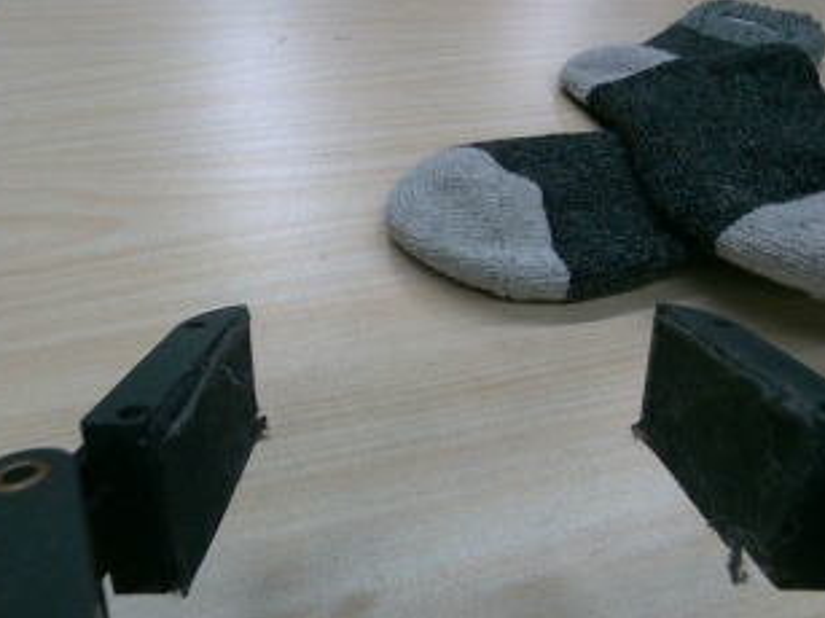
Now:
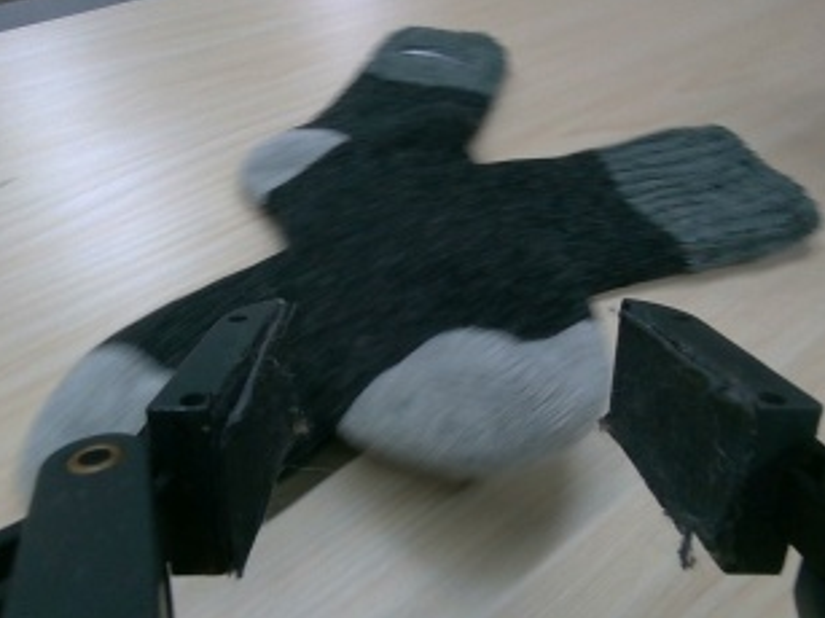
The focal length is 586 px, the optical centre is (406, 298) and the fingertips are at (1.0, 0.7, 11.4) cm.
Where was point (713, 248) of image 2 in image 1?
out of view
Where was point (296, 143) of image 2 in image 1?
[631, 52]
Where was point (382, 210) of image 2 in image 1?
[730, 111]
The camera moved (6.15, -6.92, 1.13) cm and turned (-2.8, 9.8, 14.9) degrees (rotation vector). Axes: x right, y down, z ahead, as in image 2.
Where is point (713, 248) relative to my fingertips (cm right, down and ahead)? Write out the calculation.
Match in image 1: out of view, so can't triangulate
Depth by eye: about 24.4 cm
Right of the camera = (x - centre x) * depth / focal length = (713 - 406) * 24.4 / 586 = 12.8 cm
Down from the camera = (y - centre y) * depth / focal length = (248 - 298) * 24.4 / 586 = -2.1 cm
Offset = (right, down, depth) - fingertips = (12.8, -2.1, 24.4) - (1.0, 0.7, 11.4) = (11.8, -2.8, 13.0) cm
Between the fingers? no
